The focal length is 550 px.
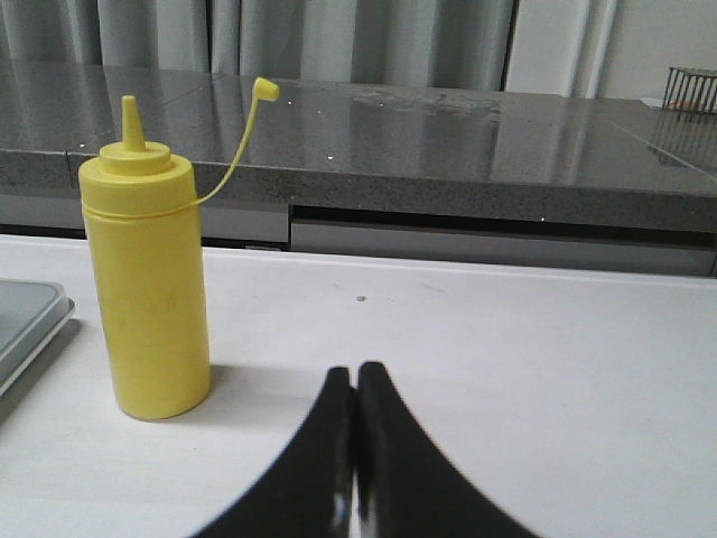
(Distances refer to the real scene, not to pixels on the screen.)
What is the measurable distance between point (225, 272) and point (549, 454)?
33.8 centimetres

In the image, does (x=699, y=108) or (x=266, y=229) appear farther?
(x=699, y=108)

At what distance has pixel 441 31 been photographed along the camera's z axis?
108.8cm

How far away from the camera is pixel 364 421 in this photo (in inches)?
3.54

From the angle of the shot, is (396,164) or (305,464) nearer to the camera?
(305,464)

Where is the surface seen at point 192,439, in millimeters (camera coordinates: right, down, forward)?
(-101, 114, 344)

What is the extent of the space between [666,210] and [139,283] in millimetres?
500

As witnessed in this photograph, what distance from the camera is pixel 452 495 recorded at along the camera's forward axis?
2.71 inches

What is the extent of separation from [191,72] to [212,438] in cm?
94.0

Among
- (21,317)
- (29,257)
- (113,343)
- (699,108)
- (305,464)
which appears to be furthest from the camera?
(699,108)

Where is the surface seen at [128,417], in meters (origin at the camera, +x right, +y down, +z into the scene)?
(-0.146, 0.104, 0.358)

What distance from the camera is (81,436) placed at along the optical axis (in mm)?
342

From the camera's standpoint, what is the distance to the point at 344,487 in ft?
0.243

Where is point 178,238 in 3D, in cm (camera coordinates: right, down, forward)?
(-9.9, -1.0, 31.2)

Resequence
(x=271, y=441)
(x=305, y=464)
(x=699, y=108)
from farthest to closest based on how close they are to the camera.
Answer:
(x=699, y=108)
(x=271, y=441)
(x=305, y=464)

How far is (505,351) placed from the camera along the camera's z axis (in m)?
0.447

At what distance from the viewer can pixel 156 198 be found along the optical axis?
0.293 metres

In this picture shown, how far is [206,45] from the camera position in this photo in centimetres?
111.8

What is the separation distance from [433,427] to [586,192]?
1.025ft

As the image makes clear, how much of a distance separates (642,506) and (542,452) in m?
0.059

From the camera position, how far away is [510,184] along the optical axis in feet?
1.809

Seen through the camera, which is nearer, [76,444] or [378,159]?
[76,444]
